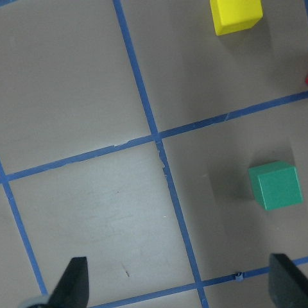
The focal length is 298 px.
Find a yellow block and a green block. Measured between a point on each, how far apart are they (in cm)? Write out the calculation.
Yellow block: pixel (237, 15), depth ≈ 35.0 cm
Green block: pixel (276, 186), depth ≈ 37.9 cm
Offset in the image plane ≈ 21.2 cm
Depth offset = 37.9 - 35.0 = 2.9 cm
Distance = √(offset in the image plane² + depth offset²) = √(21.2² + 2.9²) = 21.4 cm
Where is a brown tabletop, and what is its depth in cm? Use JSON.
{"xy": [67, 95], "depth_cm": 42.3}
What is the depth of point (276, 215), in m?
0.43
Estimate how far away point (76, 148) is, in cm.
43.3
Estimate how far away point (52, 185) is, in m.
0.44
